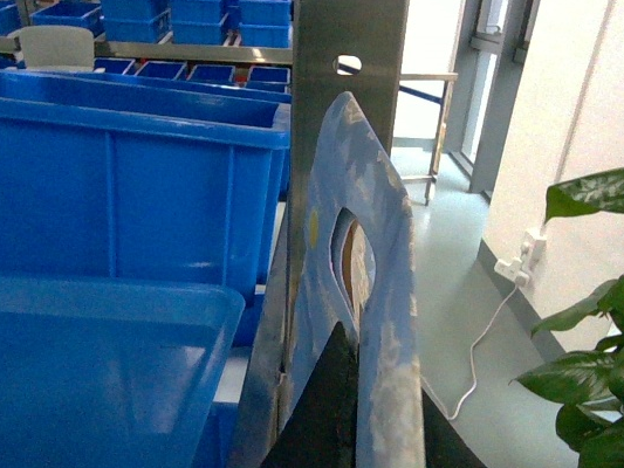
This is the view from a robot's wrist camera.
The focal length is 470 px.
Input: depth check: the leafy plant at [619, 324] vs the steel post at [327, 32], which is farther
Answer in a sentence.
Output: The leafy plant is further.
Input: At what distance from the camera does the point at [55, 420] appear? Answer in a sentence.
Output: The depth is 30.0 cm.
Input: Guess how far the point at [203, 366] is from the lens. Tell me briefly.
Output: Roughly 35.3 cm from the viewpoint.
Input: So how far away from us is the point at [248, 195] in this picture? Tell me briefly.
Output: Approximately 40.0 cm.
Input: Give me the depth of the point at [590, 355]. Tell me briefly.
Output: About 91.7 cm.
